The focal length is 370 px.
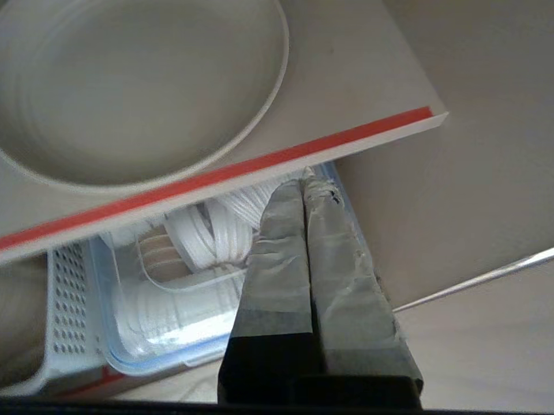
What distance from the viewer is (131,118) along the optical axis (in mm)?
255

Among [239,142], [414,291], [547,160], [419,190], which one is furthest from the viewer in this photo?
[414,291]

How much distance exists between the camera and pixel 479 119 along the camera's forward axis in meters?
0.211

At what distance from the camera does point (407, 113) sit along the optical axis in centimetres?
24.6

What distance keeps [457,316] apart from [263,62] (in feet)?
0.859

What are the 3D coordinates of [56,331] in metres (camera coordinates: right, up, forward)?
(-0.261, -0.146, 0.432)

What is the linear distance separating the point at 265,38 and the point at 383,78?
87 millimetres

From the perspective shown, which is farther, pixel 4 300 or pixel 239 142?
pixel 4 300

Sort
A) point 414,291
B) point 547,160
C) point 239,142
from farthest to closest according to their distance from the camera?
point 414,291
point 239,142
point 547,160

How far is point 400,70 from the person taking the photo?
0.259 metres

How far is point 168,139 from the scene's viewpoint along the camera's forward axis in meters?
0.243

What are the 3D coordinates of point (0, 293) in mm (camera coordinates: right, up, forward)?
(-299, -93, 395)

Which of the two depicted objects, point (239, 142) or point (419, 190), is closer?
point (239, 142)

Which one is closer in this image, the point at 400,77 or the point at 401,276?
the point at 400,77

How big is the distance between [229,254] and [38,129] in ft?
0.835

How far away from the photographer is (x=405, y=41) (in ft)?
0.877

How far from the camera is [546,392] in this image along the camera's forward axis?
0.240 meters

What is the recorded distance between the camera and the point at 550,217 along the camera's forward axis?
0.185m

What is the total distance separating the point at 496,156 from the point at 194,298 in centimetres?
32.4

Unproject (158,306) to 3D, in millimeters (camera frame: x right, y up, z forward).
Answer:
(-130, -109, 407)

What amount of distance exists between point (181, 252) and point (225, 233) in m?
0.055

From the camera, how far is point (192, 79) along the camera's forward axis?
0.269 m

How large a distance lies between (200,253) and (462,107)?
0.315m
